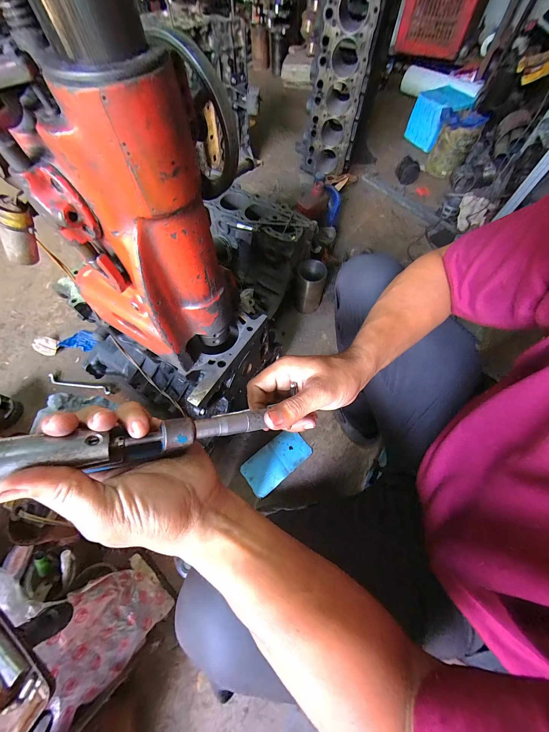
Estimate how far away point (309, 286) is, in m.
0.83
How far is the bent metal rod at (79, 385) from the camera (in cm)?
79.8
